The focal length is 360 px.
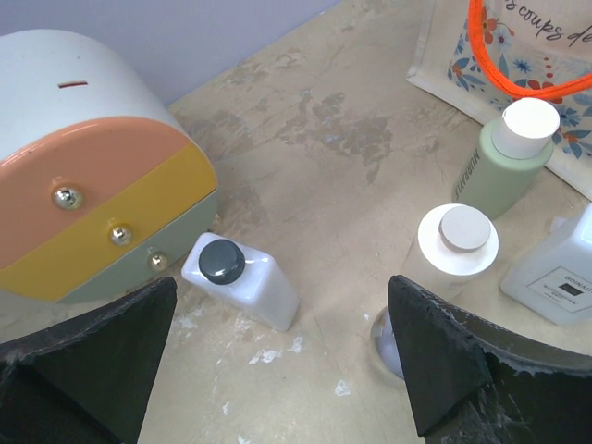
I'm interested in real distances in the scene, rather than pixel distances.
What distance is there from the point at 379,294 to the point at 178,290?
0.260m

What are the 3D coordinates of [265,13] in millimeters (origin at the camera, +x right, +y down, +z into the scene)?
(-60, -357, 602)

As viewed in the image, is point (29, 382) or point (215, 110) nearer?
point (29, 382)

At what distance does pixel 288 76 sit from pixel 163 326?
552mm

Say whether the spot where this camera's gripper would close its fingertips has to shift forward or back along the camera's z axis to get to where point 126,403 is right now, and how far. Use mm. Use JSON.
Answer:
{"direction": "back", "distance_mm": 43}

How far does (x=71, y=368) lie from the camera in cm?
8.0

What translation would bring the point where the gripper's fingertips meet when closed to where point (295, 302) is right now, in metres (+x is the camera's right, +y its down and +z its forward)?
(0.002, 0.065, 0.272)

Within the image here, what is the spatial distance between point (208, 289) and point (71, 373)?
0.222 metres

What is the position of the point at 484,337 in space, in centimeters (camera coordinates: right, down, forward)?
(4.3, 2.6, 8.4)

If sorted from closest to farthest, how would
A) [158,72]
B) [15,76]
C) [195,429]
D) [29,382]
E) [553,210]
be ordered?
[29,382], [15,76], [195,429], [553,210], [158,72]

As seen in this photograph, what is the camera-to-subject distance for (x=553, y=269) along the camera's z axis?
320mm

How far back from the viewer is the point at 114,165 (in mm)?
309

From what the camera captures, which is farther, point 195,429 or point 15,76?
point 195,429

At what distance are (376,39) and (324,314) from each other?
0.472 meters

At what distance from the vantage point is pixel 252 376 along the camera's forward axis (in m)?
0.416

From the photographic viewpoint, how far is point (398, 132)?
0.527 meters

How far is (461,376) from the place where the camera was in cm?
8.4

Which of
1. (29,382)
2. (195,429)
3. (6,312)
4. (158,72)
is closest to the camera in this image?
(29,382)

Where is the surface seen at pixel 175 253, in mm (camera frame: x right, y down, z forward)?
(-158, 36, 452)

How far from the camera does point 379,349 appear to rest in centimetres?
29.7

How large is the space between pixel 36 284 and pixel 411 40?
630 millimetres

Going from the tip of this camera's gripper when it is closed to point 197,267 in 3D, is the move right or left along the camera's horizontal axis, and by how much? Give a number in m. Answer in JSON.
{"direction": "left", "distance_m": 0.077}

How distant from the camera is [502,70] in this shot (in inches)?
16.74

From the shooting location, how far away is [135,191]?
34.2cm

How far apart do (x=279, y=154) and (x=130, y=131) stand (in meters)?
0.267

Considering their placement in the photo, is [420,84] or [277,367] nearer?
[277,367]

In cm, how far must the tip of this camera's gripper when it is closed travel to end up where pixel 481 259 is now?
22.5
